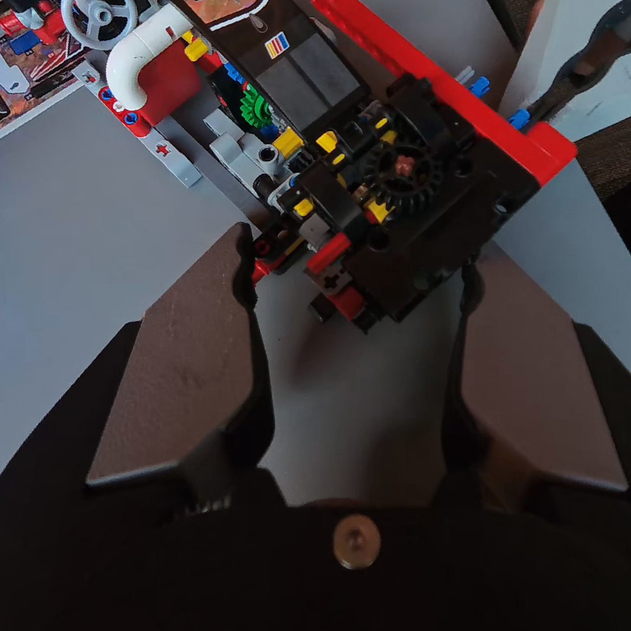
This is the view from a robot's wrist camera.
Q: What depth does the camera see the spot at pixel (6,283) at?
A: The z-distance from the camera to the spot at pixel (6,283) is 17.6 cm.
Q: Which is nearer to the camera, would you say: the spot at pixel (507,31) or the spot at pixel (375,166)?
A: Out of the spot at pixel (507,31) and the spot at pixel (375,166), closest to the camera is the spot at pixel (375,166).
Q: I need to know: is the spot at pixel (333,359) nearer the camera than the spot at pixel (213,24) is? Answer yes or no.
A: No
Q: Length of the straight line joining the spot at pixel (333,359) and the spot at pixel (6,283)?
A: From the spot at pixel (333,359) to the spot at pixel (6,283) it is 13.6 cm.
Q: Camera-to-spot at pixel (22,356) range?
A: The camera's distance to the spot at pixel (22,356) comes out to 17.0 cm.
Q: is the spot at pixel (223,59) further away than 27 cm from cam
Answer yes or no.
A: No
